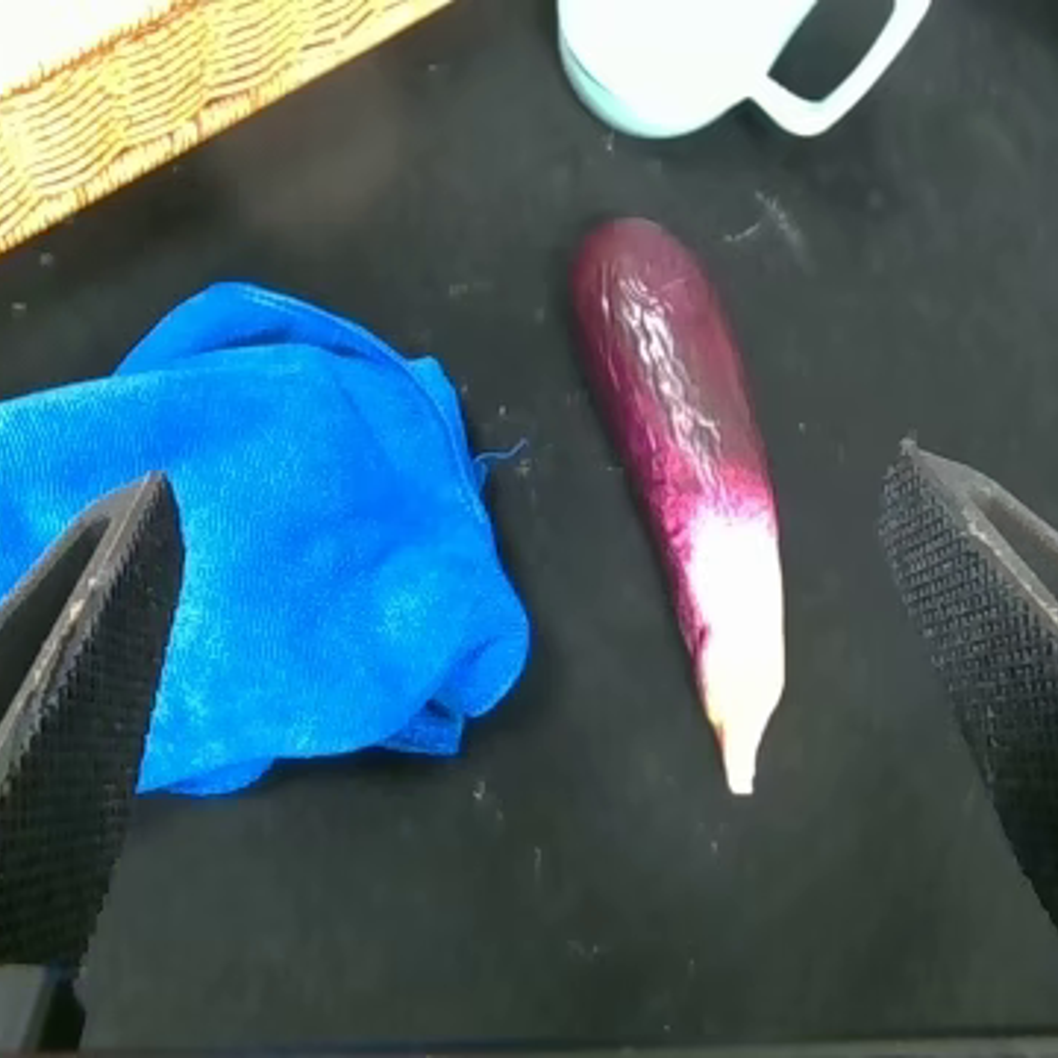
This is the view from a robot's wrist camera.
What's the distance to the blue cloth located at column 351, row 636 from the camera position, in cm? Roughly 23.2 centimetres from the viewpoint.
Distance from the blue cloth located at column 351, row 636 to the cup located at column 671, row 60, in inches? Around 8.2 inches.
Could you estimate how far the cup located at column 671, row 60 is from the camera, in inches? Looks like 11.8 inches.
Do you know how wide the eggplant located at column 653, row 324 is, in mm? About 36 millimetres across.
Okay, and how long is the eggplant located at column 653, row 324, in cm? Approximately 14.9 centimetres.
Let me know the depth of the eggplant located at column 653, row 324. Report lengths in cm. The depth is 27.2 centimetres.
